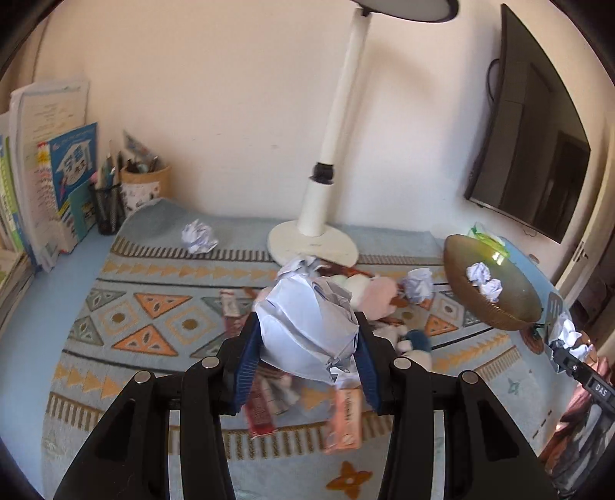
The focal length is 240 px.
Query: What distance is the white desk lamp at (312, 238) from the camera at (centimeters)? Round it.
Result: 42 centimeters
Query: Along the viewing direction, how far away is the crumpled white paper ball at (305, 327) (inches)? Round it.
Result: 4 inches
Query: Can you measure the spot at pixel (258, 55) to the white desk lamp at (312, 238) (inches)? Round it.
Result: 14 inches
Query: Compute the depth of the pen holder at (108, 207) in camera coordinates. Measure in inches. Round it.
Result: 13 inches
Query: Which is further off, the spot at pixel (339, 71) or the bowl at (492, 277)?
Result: the bowl at (492, 277)
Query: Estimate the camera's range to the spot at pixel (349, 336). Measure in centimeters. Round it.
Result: 10 centimeters
